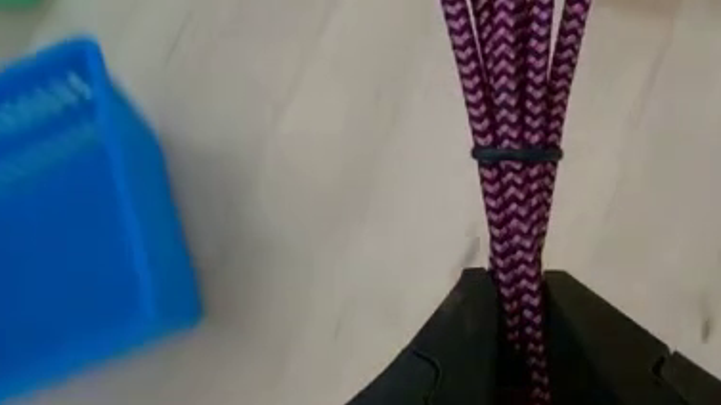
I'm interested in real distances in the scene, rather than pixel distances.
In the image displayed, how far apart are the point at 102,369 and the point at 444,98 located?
17.1 centimetres

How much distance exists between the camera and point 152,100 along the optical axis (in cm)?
28.5

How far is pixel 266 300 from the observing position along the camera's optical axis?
24.5 centimetres

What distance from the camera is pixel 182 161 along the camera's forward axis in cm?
27.3

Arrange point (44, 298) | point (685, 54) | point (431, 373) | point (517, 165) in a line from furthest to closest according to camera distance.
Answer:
1. point (44, 298)
2. point (685, 54)
3. point (517, 165)
4. point (431, 373)

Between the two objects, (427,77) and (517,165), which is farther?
(427,77)

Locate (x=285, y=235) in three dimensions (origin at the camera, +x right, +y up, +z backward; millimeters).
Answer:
(-28, -13, -251)

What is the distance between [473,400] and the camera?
61 mm

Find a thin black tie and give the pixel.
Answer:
[515, 153]

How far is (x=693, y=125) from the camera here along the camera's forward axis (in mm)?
222

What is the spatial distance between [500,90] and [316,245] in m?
0.164

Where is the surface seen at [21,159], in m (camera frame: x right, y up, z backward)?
(-0.140, 0.018, -0.276)

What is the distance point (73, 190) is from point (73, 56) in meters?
0.068

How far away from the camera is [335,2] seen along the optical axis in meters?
0.277

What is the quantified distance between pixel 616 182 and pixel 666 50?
0.196 ft

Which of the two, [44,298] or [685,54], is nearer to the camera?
[685,54]

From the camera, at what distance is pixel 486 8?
0.091 metres

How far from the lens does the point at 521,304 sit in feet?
0.292
